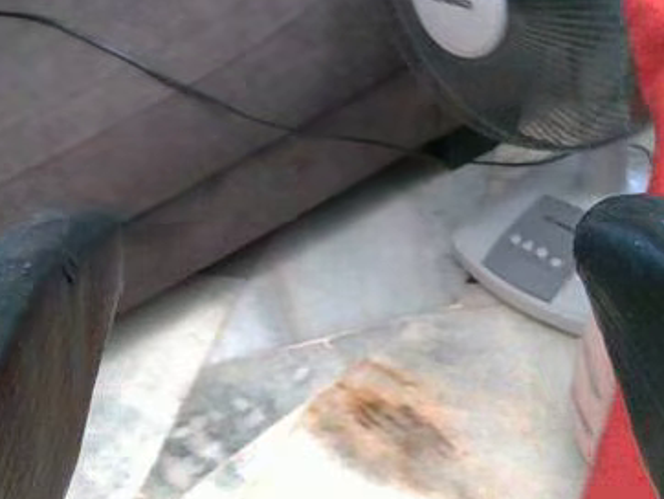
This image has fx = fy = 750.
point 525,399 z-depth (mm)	768
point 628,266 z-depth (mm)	89
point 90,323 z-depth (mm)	88
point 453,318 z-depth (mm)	856
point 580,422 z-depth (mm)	669
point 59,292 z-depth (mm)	76
